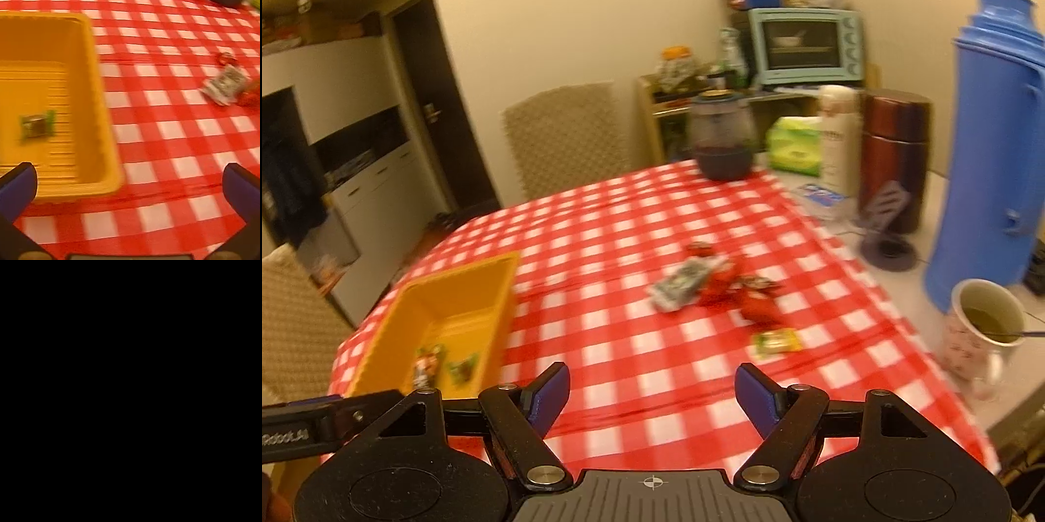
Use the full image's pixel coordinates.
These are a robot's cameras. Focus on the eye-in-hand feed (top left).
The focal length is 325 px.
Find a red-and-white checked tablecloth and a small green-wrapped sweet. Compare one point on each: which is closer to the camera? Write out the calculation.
Red-and-white checked tablecloth: at (160, 21), depth ≈ 60.2 cm
Small green-wrapped sweet: at (38, 126), depth ≈ 33.9 cm
Depths: 33.9 < 60.2
Answer: small green-wrapped sweet
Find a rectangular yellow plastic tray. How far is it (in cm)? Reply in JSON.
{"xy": [91, 56], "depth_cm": 37.2}
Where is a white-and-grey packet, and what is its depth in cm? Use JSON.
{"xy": [225, 84], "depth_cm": 45.6}
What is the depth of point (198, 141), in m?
0.391
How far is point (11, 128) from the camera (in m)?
0.352
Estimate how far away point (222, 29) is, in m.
0.631
